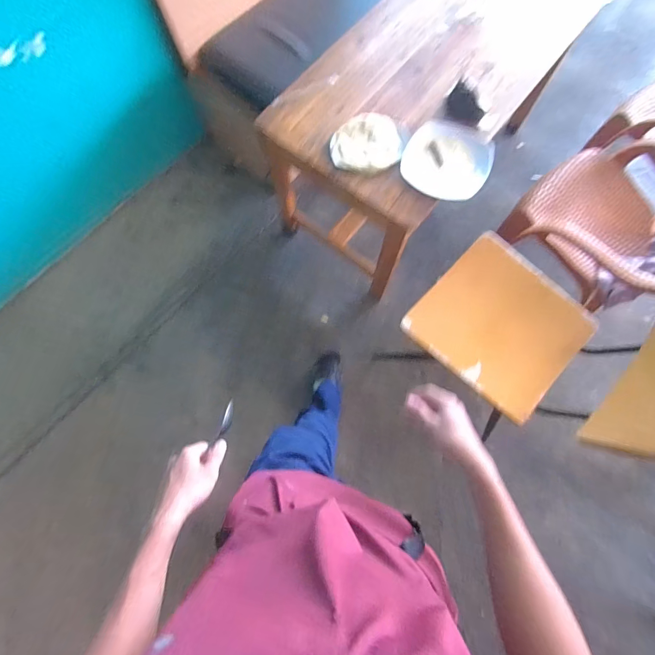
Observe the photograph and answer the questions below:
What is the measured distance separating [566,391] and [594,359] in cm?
21.6

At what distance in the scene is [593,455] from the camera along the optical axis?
137.3 cm

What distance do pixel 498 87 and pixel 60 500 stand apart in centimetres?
218.0

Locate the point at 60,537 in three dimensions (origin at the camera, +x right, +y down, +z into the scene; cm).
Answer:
(-106.5, 83.8, 142.9)

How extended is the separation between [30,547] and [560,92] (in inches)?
125.21

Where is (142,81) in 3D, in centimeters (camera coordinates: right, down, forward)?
(-78.3, -104.6, 152.0)

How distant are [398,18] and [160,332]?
4.815 feet

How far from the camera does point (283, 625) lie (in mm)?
250

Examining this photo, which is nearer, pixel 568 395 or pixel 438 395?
pixel 438 395

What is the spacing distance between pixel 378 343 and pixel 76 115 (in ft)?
4.974

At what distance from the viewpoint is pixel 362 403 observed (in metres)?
1.458

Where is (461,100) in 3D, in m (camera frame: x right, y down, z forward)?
(0.396, -0.670, 1.057)

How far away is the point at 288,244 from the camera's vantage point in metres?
1.616

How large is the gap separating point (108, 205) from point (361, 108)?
4.175 ft

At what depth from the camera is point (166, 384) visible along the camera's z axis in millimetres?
1498

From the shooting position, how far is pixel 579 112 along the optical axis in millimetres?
1857

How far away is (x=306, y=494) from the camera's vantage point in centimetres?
52.8

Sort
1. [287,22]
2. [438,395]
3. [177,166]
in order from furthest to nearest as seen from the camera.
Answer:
[177,166]
[287,22]
[438,395]

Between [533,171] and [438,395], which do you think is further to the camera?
[533,171]

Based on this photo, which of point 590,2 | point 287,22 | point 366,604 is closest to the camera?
point 366,604

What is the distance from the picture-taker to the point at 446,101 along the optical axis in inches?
42.95

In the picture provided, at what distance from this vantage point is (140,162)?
66.21 inches

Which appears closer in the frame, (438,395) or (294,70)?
(438,395)
